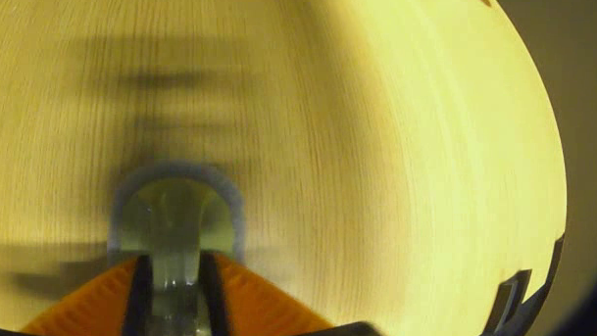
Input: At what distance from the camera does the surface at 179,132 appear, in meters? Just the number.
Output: 0.184
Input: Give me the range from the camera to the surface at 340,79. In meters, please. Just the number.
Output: 0.232
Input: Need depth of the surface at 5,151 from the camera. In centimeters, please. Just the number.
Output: 14.0
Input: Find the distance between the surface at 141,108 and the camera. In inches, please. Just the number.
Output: 7.0
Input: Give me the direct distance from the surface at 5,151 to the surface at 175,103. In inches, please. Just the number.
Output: 4.8
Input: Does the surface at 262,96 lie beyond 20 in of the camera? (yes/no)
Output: no
